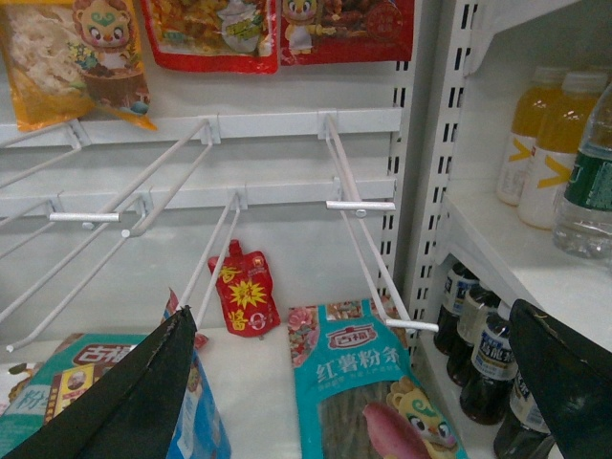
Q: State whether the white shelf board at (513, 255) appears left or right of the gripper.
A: Right
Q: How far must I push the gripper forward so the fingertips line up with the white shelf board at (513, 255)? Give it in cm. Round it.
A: 29 centimeters
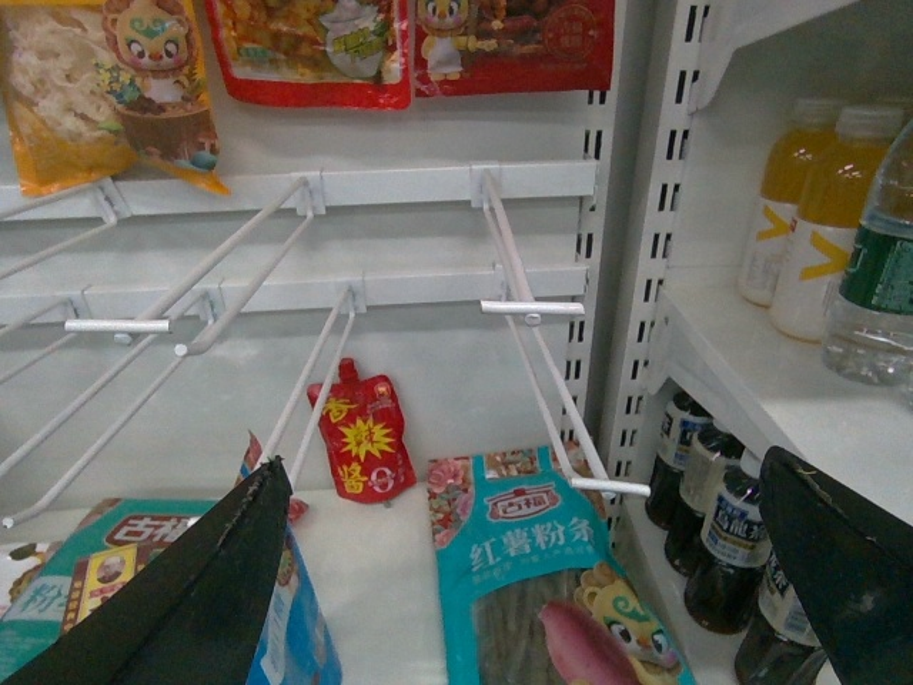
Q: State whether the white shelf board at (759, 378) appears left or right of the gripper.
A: Right
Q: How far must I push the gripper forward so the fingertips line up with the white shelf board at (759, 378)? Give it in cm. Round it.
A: 30 centimeters
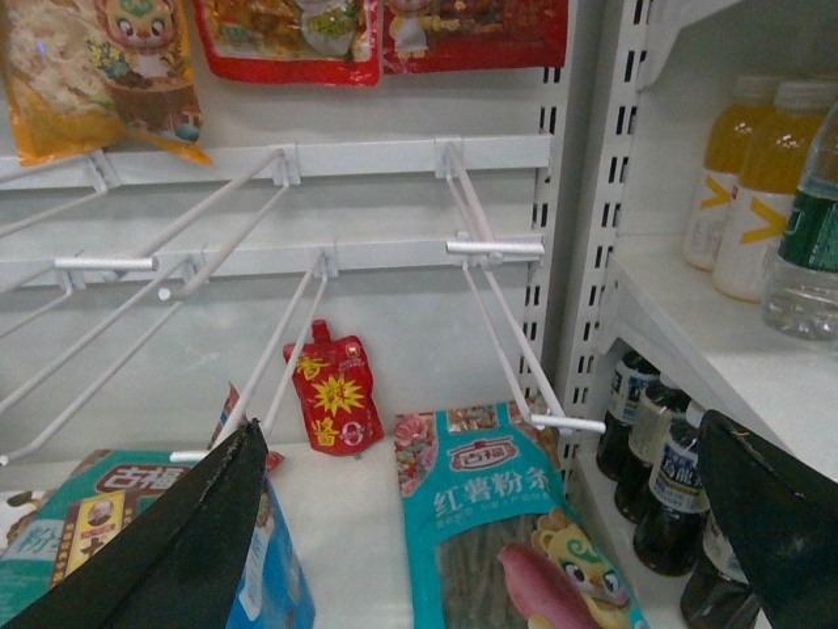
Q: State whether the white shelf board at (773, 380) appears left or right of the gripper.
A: Right
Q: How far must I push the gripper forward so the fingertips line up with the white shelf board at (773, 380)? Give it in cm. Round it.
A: 23 centimeters
